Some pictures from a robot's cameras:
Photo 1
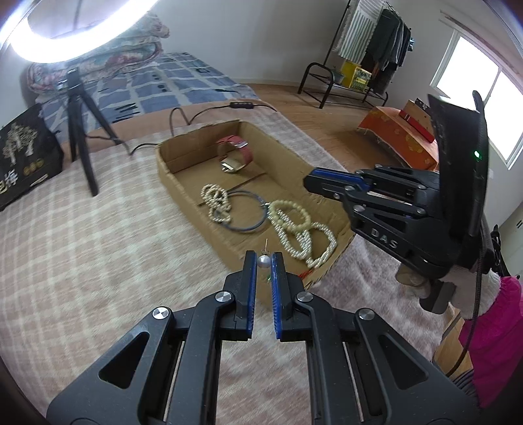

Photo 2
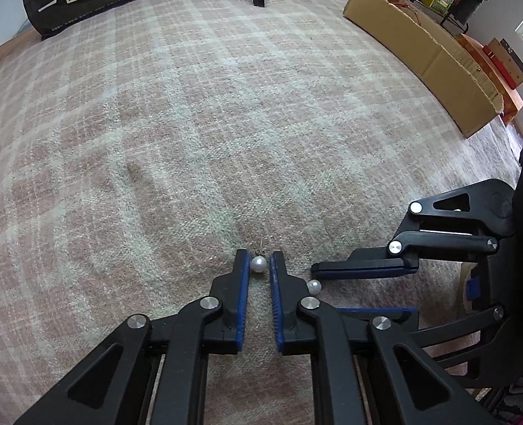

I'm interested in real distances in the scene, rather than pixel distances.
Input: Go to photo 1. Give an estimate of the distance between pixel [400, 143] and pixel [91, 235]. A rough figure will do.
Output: It's about 1717 mm.
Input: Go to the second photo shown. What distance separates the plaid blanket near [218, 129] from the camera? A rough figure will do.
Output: 139 mm, roughly.
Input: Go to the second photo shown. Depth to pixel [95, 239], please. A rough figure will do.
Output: Roughly 105 mm from the viewpoint.
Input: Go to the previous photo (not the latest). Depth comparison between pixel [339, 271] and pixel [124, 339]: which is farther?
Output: That would be pixel [339, 271].
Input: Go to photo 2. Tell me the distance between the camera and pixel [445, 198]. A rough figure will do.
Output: It's 108 mm away.
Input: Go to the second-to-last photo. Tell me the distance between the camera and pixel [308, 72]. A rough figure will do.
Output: That's 1548 mm.
